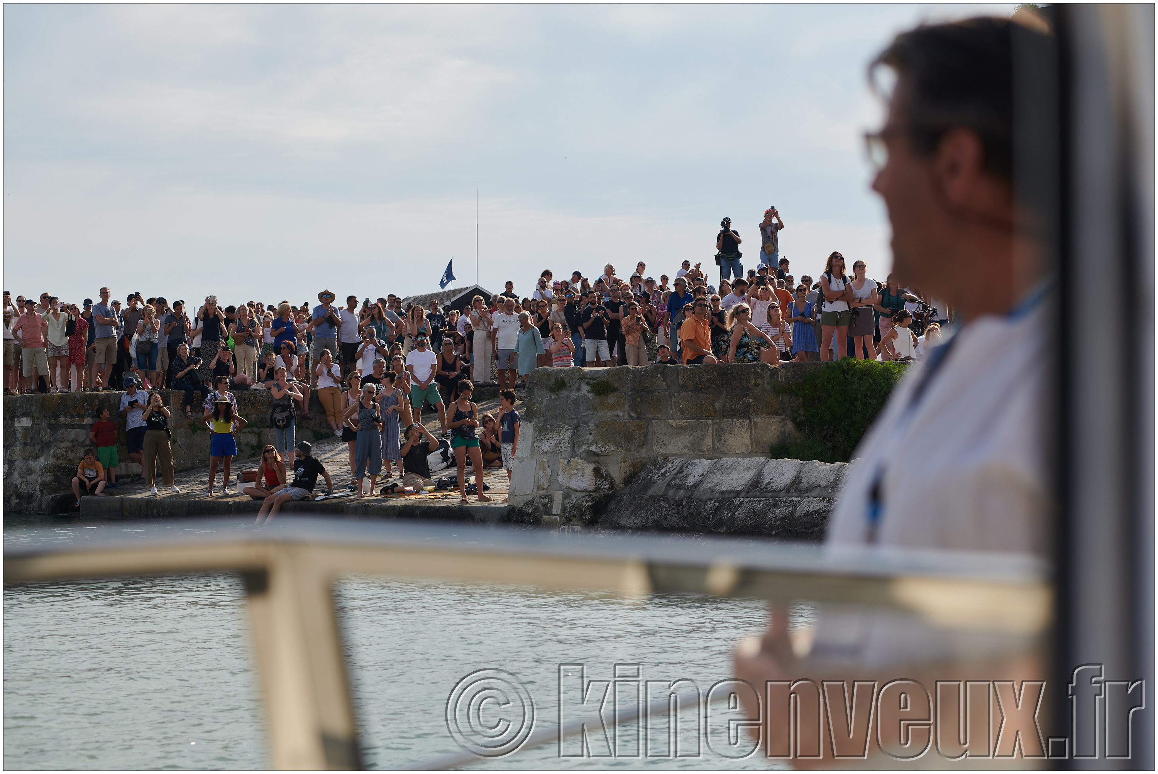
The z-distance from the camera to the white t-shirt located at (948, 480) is 1.70 m.
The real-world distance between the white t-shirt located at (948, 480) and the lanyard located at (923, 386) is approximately 0.18 m.
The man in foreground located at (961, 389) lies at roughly 1.75 m from the camera.
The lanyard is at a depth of 1.85 m.
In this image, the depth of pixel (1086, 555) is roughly 1.67 m.
